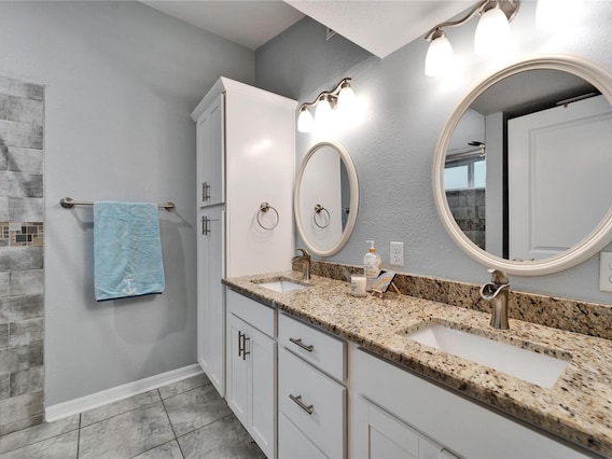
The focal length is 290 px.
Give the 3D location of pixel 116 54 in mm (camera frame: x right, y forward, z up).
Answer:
(-1313, 2083, 1219)

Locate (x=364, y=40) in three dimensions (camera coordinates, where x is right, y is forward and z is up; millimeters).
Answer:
(277, 1360, 885)

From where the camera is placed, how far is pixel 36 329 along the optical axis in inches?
71.9

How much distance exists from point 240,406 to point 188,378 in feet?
2.89

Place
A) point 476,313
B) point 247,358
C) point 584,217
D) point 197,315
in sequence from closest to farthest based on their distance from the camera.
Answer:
1. point 584,217
2. point 476,313
3. point 247,358
4. point 197,315

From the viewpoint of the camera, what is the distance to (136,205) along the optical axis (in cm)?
207

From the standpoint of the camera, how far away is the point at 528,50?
1.04 m

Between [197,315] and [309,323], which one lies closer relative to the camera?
[309,323]

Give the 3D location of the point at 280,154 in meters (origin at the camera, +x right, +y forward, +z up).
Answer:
(-0.18, 2.09, 0.53)

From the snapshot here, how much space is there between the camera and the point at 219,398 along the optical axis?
6.86ft

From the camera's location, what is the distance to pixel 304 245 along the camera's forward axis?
209 cm

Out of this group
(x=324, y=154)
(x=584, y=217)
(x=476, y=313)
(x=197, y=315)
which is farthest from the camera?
(x=197, y=315)

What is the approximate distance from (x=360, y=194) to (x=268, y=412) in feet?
3.97

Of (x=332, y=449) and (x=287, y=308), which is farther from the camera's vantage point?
(x=287, y=308)

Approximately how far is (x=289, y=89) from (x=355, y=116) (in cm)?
78

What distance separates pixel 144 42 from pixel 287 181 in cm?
146

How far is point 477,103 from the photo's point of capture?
1.17m

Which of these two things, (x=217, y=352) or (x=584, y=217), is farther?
(x=217, y=352)

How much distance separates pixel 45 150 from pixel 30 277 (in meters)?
0.78

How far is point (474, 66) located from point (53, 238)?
8.18ft

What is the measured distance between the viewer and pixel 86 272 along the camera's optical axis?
1994 millimetres

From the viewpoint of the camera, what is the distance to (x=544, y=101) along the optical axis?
101 cm

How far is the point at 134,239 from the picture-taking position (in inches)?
80.6
